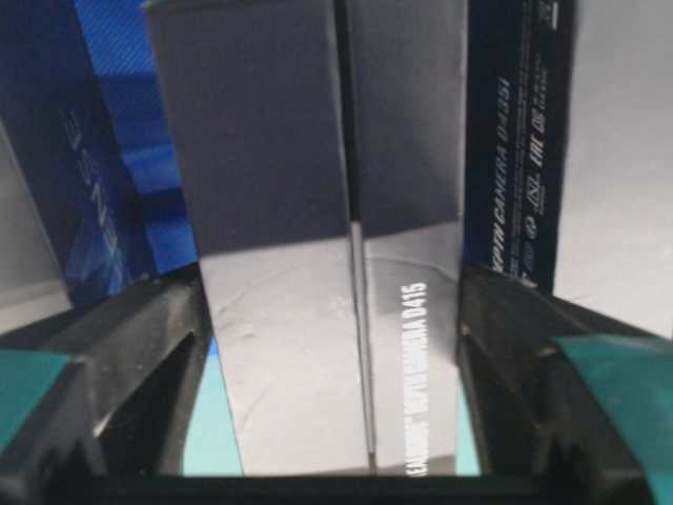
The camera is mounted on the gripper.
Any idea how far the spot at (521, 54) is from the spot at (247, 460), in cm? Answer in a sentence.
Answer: The 3D distance between the spot at (521, 54) and the spot at (247, 460) comes to 11.1cm.
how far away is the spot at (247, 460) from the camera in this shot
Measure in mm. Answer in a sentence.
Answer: The range from the camera to the spot at (247, 460) is 159mm.
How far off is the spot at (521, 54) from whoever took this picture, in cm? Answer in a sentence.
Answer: The range from the camera to the spot at (521, 54) is 14.4cm.
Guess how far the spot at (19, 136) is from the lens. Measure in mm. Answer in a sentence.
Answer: In camera coordinates, the spot at (19, 136) has a depth of 123mm.
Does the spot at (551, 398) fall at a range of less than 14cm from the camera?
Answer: yes
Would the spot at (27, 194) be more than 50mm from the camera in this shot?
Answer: yes
